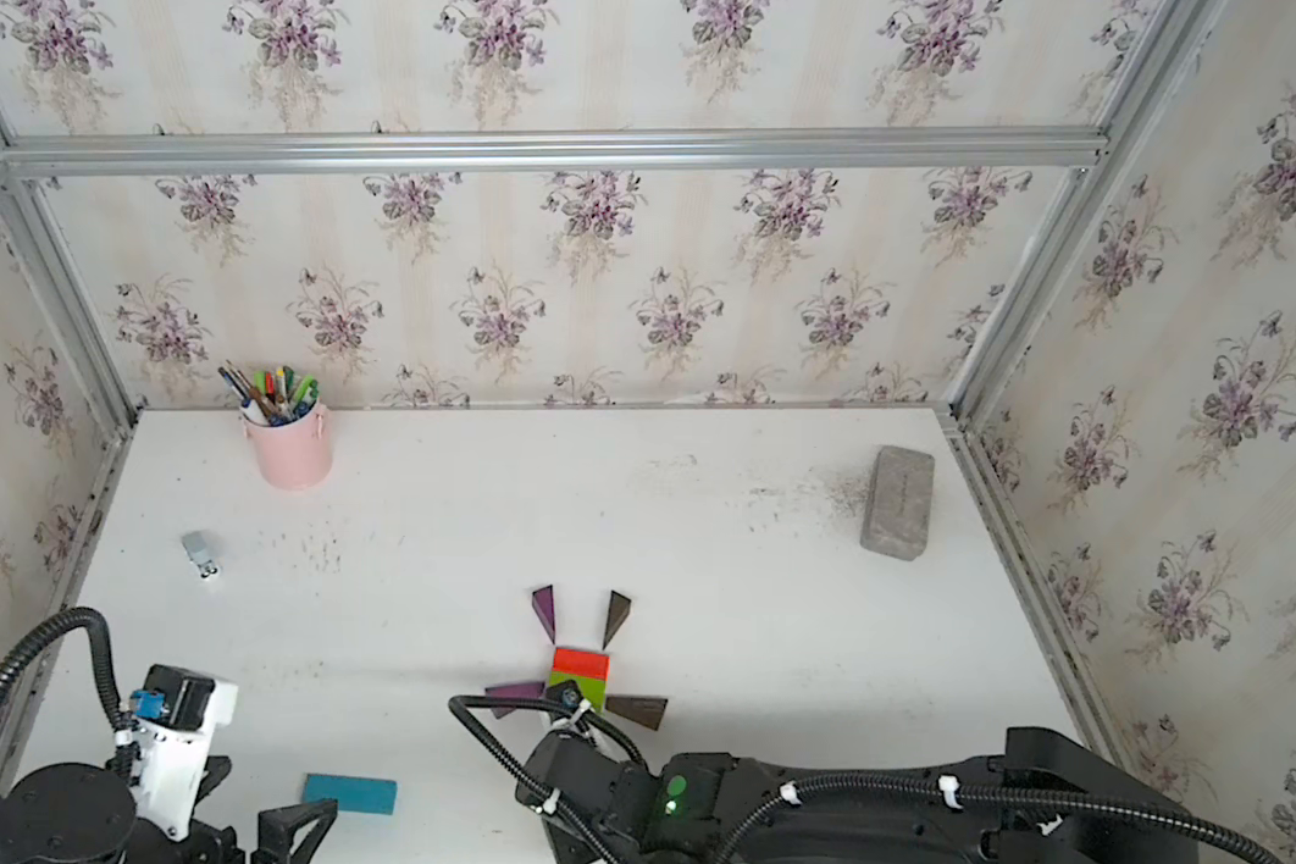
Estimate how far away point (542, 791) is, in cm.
62.3
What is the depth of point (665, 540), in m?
1.089
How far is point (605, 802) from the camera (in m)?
0.636
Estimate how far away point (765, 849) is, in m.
0.548
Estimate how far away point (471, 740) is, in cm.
63.5
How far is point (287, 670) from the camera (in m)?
0.971
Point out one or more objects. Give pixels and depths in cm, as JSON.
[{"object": "red rectangular block", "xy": [568, 662], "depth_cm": 96.1}]
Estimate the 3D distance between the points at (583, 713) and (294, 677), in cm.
37.5
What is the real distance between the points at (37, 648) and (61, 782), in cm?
7.3
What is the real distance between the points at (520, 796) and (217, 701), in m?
0.249
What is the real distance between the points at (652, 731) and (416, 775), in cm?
24.6
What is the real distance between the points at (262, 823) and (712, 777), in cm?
29.1
